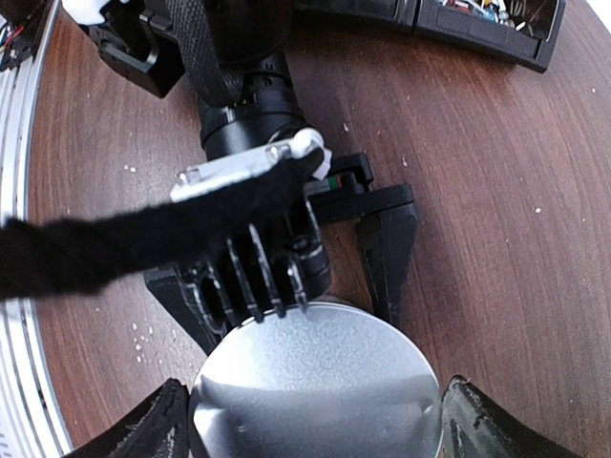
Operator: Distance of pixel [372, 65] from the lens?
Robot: 0.229 m
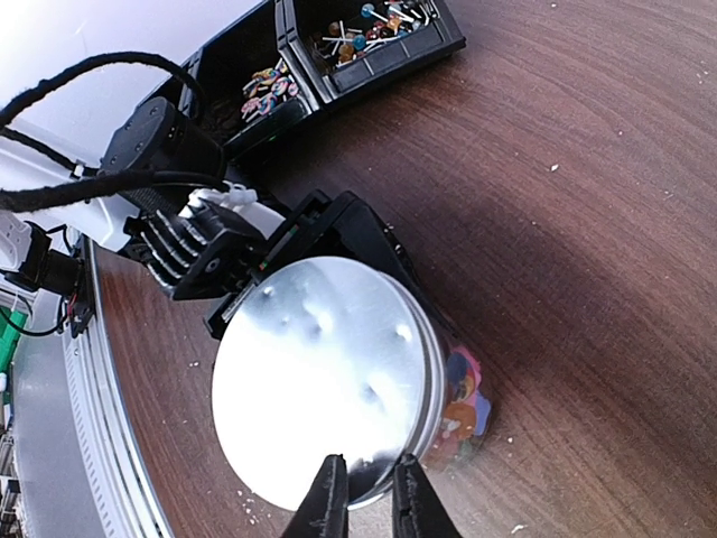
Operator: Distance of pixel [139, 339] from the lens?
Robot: 0.351 m
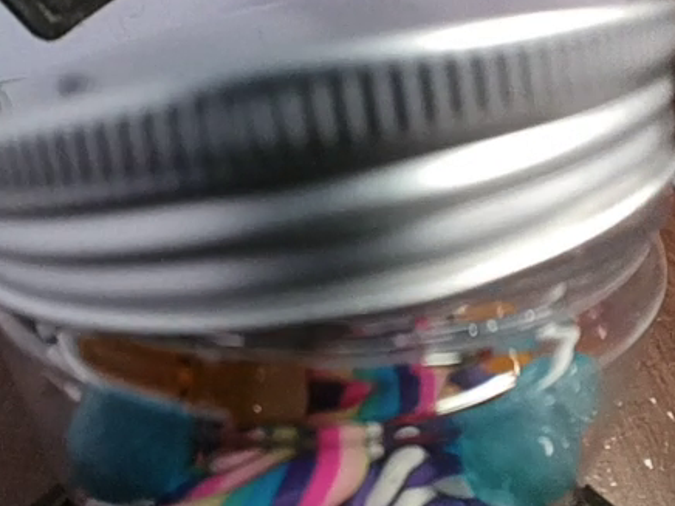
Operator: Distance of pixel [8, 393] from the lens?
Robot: 0.140 m
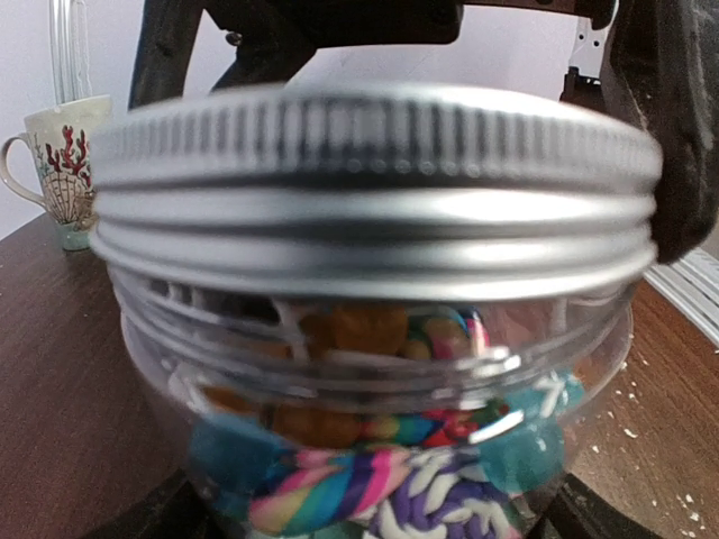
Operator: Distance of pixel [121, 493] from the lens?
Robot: 0.103 m
